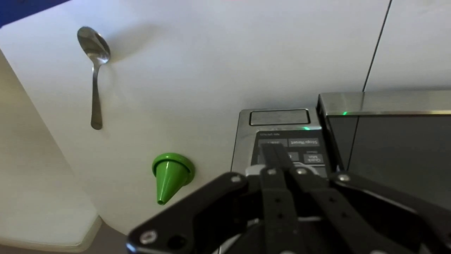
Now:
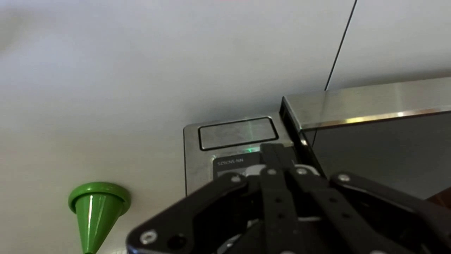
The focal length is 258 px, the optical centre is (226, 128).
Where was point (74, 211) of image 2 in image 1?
[155, 173]
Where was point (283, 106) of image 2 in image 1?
[319, 101]
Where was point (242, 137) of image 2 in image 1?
[282, 120]
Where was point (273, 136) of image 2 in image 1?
[306, 121]
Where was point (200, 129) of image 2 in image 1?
[252, 112]
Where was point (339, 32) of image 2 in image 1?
[371, 45]
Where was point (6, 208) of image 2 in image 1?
[112, 164]
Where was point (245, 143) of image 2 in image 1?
[283, 124]
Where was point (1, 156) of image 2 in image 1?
[119, 122]
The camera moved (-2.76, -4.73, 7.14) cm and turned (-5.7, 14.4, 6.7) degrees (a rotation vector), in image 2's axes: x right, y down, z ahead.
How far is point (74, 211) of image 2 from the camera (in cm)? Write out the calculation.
In image 1: (155, 173)
Lens distortion: small
Corrected for the turn = (155, 173) rotated by (5.7, -14.4, -6.7) degrees = (85, 163)
Disparity in y = 163 − 211 = -48 px
Pixels from centre = 163 − 128 = 35 px
Depth = (focal length × move down − pixels from centre × move ahead) / disparity = (258 × (-4.73) − 35 × 7.14) / (-48) = (-1220.34 − 249.9) / (-48) = -1470.24 / (-48) = 30.6 cm
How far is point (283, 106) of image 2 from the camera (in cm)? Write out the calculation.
In image 1: (319, 101)
Lens distortion: small
Corrected for the turn = (319, 101) rotated by (5.7, -14.4, -6.7) degrees = (246, 70)
Disparity in x = 246 − 283 = -37 px
Pixels from centre = 246 − 226 = 20 px
Depth = (focal length × move right − pixels from centre × move ahead) / disparity = (258 × (-2.76) − 20 × 7.14) / (-37) = (-712.08 − 142.8) / (-37) = -854.88 / (-37) = 23.1 cm
